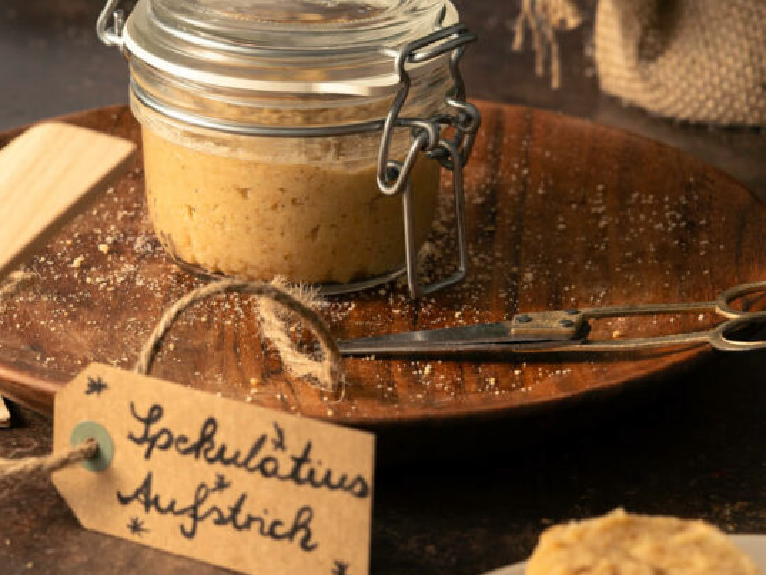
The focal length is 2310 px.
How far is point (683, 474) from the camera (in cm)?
64.4
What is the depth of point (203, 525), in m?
0.602
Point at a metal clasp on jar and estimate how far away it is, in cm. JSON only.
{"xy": [430, 144], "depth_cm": 63.9}
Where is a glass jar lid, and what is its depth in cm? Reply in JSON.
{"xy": [287, 16], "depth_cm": 64.2}
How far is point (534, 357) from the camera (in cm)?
64.2
